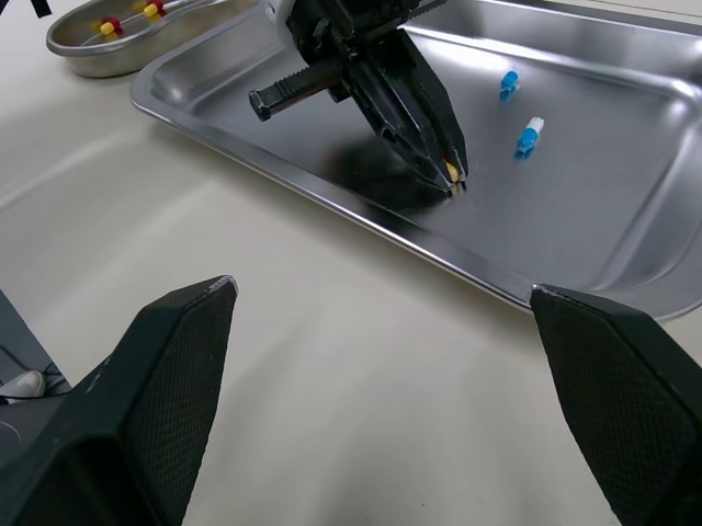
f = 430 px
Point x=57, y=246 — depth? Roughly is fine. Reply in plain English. Point x=57, y=246 appears at a camera distance of 8 inches.
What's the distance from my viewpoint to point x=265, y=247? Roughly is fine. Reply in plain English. The camera's distance to point x=265, y=247 comes out to 7 inches.
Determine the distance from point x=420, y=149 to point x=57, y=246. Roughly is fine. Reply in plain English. Point x=420, y=149 and point x=57, y=246 sit about 7 inches from each other.
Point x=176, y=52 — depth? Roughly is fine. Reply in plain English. Judging by eye, point x=176, y=52 is 11 inches from the camera.
